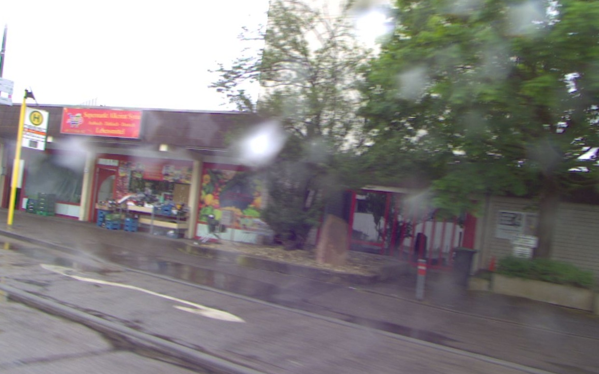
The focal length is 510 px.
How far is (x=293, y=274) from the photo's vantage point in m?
12.0

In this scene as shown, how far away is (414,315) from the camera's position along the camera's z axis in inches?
367

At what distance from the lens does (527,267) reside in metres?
13.2

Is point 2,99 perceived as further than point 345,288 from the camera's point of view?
Yes

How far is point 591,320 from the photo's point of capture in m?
11.5

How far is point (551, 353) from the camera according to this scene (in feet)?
25.2

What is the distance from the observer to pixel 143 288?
8839mm

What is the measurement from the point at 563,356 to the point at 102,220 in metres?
15.6

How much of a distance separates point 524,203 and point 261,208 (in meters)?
9.53

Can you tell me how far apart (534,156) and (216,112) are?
9.32 m

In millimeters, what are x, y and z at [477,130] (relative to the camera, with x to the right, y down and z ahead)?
(3972, -1208, 11741)

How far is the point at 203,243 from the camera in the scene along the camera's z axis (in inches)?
660

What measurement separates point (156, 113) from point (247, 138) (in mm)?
4337

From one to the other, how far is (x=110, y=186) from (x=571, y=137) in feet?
55.8

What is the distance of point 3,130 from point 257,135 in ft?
39.8

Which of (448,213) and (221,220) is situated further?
(221,220)

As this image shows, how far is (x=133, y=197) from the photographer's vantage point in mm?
18360

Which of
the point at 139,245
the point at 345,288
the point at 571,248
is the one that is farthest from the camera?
the point at 571,248

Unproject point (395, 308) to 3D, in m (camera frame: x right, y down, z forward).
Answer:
(1.84, 2.27, 9.77)

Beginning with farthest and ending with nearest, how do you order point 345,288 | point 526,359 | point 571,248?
point 571,248 > point 345,288 > point 526,359

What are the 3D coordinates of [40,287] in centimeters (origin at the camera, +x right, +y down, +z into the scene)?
(-406, 152, 768)

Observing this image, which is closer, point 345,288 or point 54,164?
point 345,288

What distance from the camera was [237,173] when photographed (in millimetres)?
17628
